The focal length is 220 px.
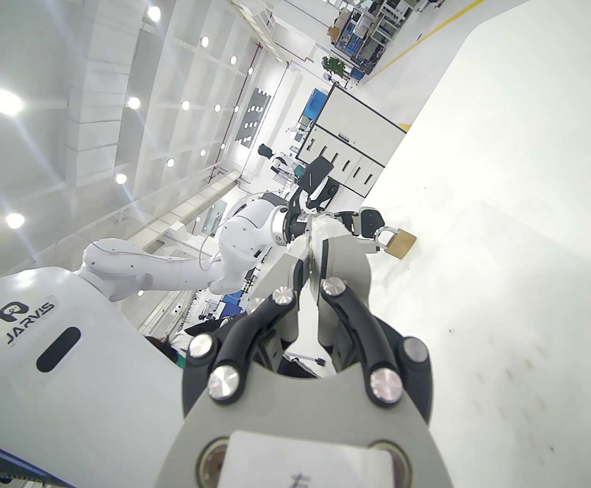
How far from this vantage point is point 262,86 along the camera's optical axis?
5874 mm

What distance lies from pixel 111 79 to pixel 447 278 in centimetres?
429.3

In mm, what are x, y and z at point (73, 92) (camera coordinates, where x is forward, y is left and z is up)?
(2372, 2755, 1785)

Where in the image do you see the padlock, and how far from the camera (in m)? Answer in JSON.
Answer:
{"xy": [401, 242], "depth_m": 0.353}

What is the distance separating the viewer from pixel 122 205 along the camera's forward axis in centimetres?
404.4

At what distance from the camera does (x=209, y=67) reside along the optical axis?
175.09 inches

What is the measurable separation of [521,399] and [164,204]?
6.181 meters

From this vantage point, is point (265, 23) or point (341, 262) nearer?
point (341, 262)

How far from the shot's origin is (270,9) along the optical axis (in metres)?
4.553

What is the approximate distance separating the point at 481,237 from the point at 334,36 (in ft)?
21.892

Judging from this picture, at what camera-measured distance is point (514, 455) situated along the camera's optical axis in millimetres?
134

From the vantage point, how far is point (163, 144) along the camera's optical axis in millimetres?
4307

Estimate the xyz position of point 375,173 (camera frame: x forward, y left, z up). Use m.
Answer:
(2.407, -0.855, 0.696)

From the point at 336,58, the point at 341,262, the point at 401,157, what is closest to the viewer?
the point at 341,262

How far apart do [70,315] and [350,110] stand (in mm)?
2430

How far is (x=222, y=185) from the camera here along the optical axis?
20.356 feet

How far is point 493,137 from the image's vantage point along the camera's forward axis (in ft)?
0.927

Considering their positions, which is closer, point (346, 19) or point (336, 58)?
point (346, 19)
